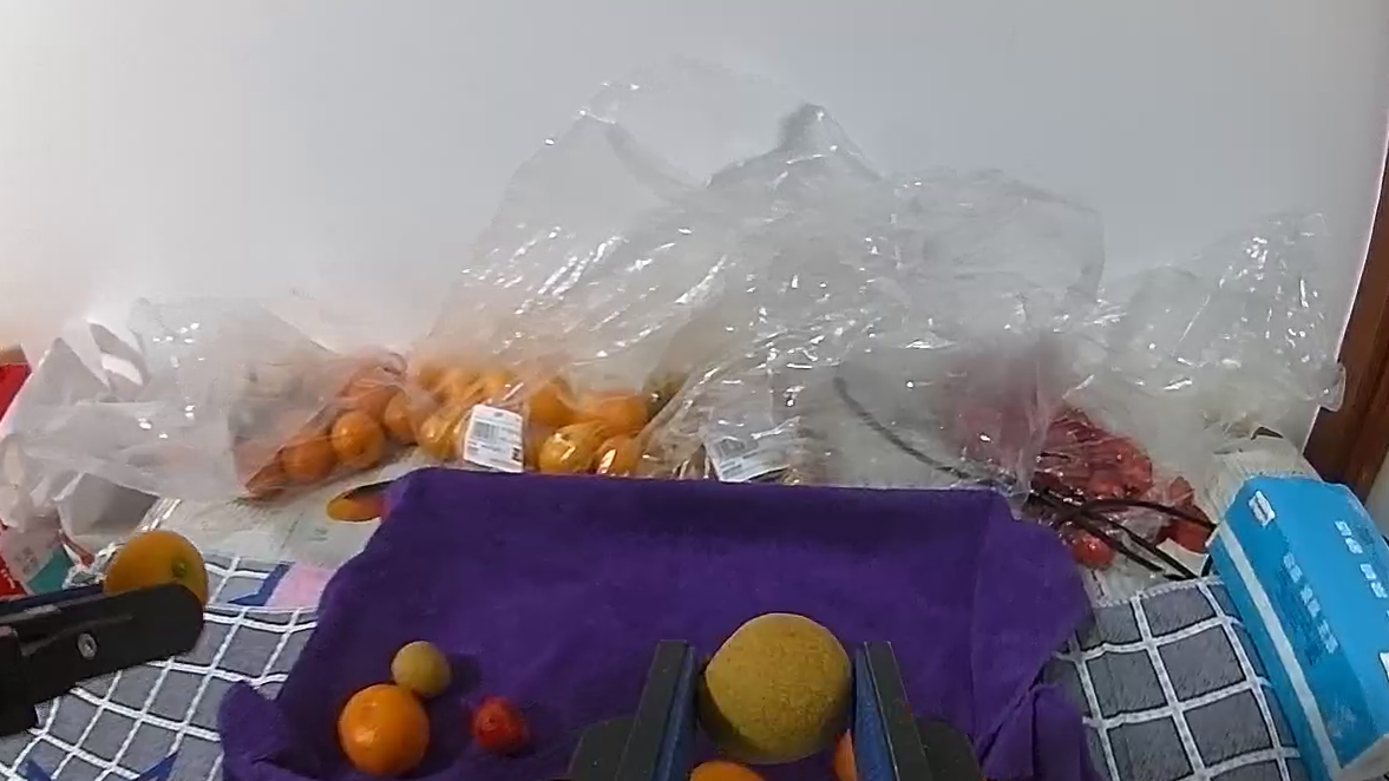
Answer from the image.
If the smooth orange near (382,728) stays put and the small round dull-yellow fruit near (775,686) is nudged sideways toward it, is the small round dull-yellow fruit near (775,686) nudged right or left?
Left
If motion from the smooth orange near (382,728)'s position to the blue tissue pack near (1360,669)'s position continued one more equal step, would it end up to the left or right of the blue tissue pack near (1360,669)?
Right
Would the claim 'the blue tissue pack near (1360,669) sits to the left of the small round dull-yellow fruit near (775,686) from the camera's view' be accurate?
No
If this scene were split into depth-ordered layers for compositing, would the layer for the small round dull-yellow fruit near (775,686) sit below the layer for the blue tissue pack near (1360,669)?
No
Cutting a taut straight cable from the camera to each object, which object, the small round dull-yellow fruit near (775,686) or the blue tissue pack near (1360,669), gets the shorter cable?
The small round dull-yellow fruit
